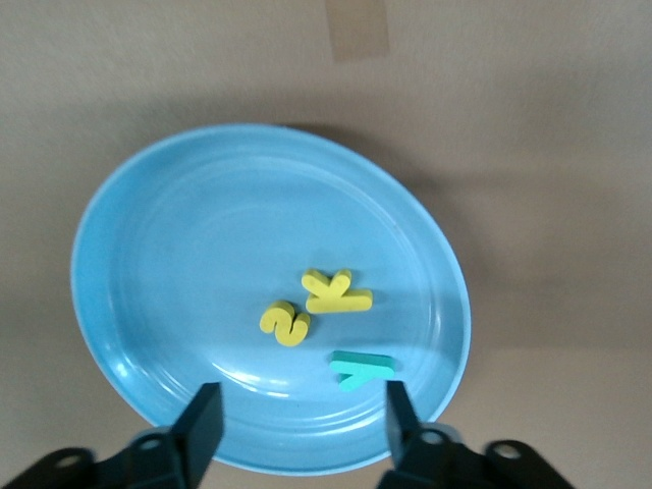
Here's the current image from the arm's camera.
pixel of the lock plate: Not in frame.
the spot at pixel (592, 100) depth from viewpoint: 15.7 centimeters.
